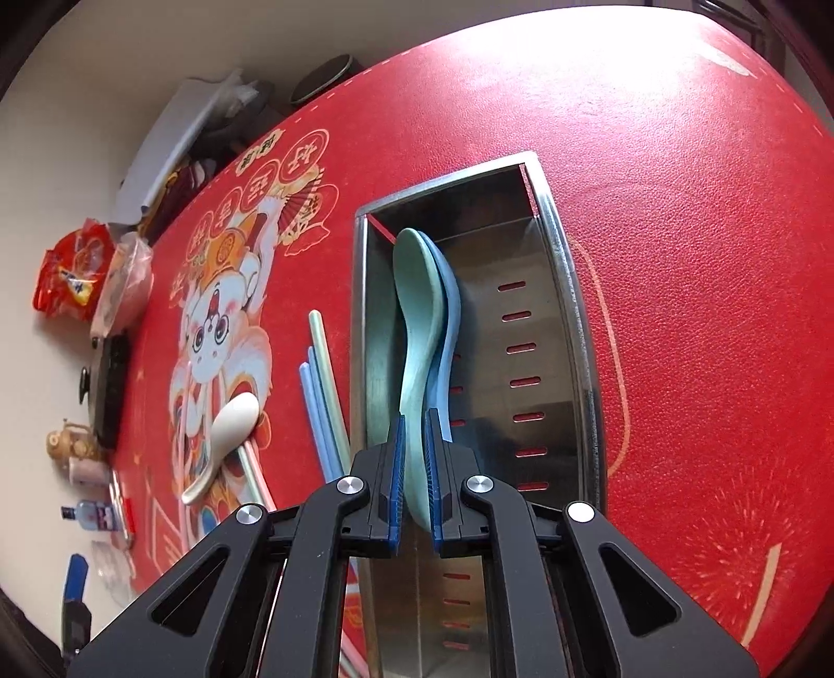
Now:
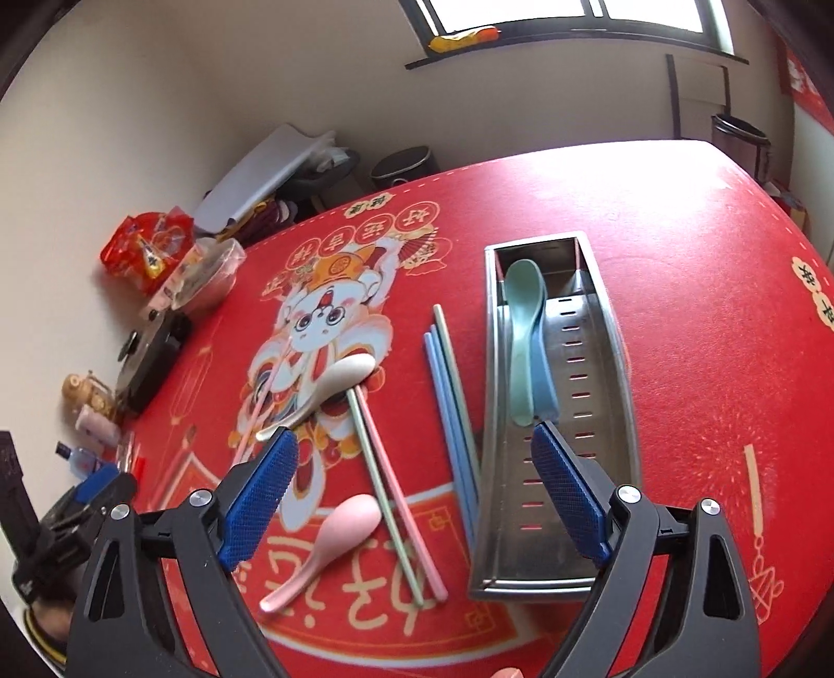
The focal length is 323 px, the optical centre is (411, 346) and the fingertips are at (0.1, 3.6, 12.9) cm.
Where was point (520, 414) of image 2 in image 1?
[415, 514]
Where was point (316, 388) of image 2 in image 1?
[211, 446]
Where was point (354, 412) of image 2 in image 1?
[249, 478]
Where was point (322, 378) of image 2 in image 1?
[211, 434]
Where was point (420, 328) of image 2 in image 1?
[300, 350]
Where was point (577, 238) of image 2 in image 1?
[524, 164]
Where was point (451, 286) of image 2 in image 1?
[336, 269]
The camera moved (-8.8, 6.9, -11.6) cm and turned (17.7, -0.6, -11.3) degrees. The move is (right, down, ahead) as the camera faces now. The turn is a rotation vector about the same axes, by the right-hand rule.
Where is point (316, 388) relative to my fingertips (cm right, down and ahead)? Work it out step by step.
Match in image 1: (211, 446)
Lens distortion: too large to triangulate
Depth ≈ 30.7 cm
Right of the camera ≈ -9.3 cm
Down from the camera ≈ 4.2 cm
From the fingertips = (right, down, depth) - fingertips = (-9.3, 4.2, 30.7) - (0.1, 3.6, 12.9) = (-9.4, 0.6, 17.8) cm
Is that point where the fingertips would close? no
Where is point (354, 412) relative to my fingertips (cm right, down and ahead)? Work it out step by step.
Match in image 1: (249, 478)
Lens distortion: too large to triangulate
Depth ≈ 28.1 cm
Right of the camera ≈ -5.1 cm
Down from the camera ≈ 5.9 cm
From the fingertips = (right, down, depth) - fingertips = (-5.1, 5.9, 28.1) - (0.1, 3.6, 12.9) = (-5.2, 2.3, 15.2) cm
Is that point where the fingertips would close? no
